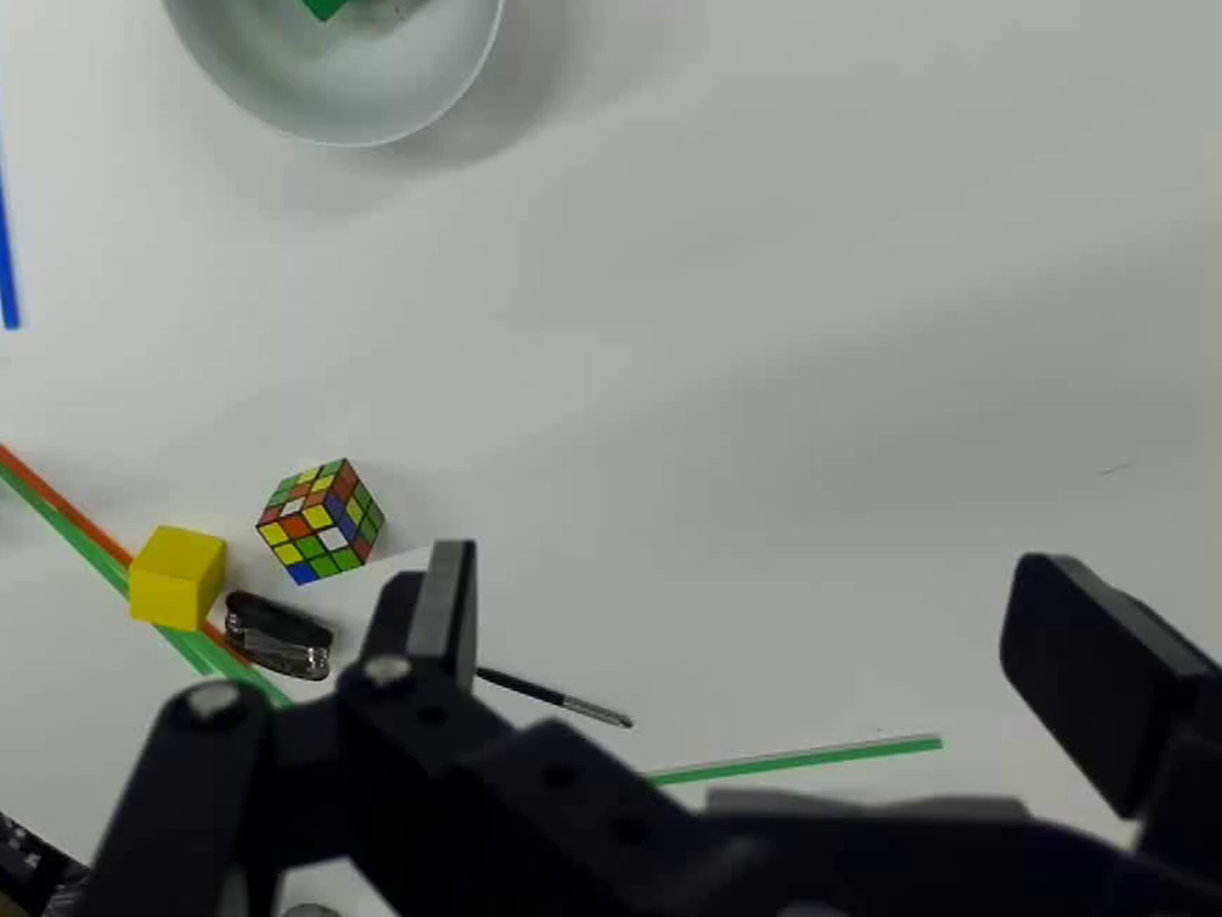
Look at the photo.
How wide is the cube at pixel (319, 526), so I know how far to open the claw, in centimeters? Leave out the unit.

7.5

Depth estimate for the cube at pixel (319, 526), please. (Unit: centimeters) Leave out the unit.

61.7

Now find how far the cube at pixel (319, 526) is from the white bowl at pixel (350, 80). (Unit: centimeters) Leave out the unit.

26.9

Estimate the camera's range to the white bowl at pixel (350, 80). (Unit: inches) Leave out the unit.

19.2

